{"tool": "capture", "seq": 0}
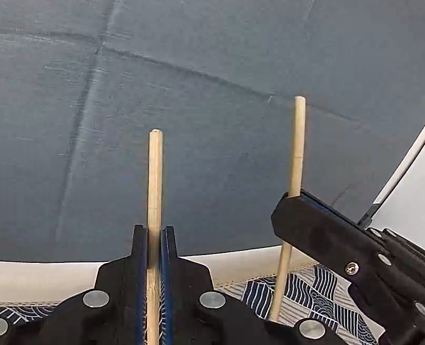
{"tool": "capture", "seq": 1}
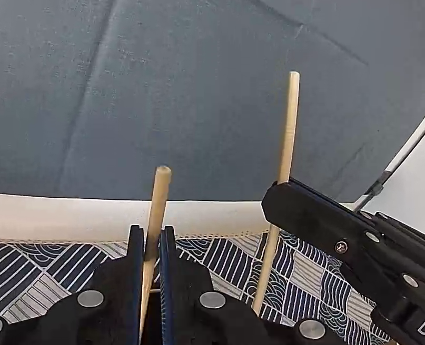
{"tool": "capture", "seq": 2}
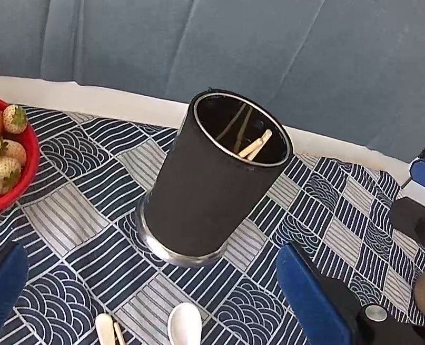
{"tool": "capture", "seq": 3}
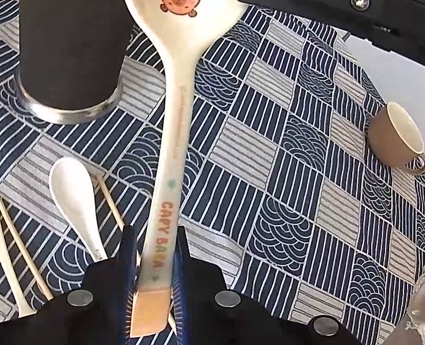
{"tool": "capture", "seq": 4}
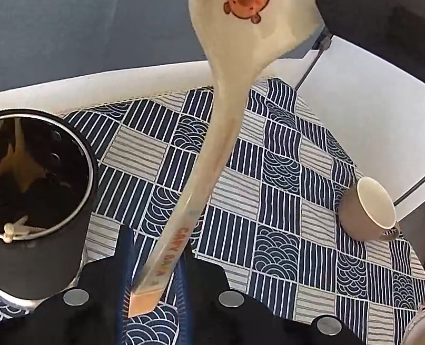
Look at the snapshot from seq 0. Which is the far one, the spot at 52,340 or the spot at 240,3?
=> spot at 240,3
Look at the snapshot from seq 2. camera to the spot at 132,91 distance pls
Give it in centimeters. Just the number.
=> 51.6
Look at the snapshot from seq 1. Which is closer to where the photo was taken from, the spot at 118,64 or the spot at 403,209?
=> spot at 118,64
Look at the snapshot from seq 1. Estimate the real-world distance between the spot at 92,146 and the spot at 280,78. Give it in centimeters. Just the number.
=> 23.4
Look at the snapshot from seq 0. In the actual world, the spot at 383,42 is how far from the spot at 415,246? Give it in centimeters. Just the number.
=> 37.7
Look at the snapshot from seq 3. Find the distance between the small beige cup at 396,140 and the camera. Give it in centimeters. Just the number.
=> 43.8
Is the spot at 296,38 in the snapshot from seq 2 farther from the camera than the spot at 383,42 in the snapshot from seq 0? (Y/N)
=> Y
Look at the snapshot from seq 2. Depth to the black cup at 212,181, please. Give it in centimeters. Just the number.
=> 27.3
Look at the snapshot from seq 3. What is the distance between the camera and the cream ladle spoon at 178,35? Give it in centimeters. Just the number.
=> 10.5
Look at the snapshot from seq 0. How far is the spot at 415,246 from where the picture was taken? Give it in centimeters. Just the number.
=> 14.6
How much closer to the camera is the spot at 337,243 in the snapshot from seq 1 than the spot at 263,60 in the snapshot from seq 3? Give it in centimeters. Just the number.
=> 35.6
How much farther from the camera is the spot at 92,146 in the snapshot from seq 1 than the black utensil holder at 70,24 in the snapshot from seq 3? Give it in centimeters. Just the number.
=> 13.3
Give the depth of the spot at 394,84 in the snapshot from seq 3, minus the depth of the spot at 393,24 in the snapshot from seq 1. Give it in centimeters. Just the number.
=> 40.8
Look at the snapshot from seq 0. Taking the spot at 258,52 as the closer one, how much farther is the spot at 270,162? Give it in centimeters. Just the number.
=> 13.3
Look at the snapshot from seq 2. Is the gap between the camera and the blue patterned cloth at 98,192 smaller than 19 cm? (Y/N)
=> N
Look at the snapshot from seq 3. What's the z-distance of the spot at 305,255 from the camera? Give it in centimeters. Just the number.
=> 34.0
